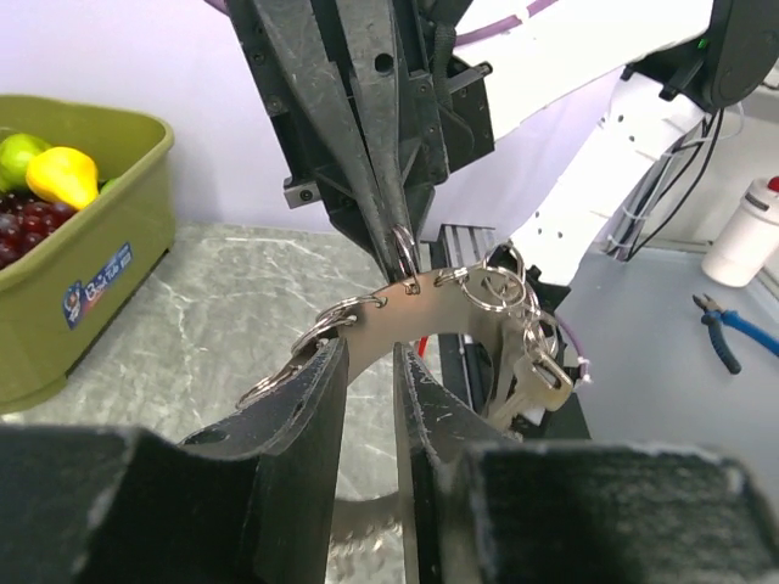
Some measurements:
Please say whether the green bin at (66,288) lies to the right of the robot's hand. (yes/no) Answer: no
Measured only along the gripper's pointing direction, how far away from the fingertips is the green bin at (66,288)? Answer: About 7.8 in.
